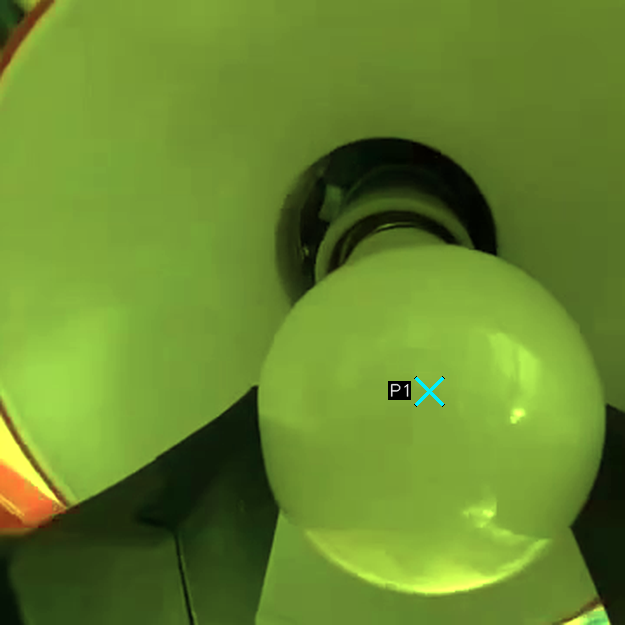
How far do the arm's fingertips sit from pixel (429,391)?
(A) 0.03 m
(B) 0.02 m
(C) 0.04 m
(C)
